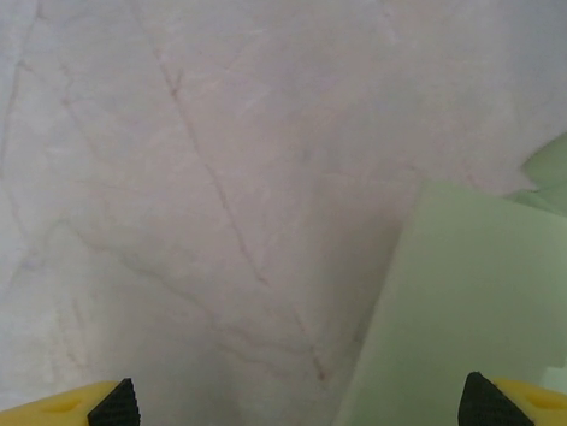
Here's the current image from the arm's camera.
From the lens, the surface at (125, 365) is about 12.6cm away.
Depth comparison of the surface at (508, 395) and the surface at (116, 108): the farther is the surface at (116, 108).
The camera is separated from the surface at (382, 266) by 15.6cm.
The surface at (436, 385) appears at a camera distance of 11.4cm.
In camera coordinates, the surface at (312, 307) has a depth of 14.6cm.
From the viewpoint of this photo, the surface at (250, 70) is 14.7cm away.
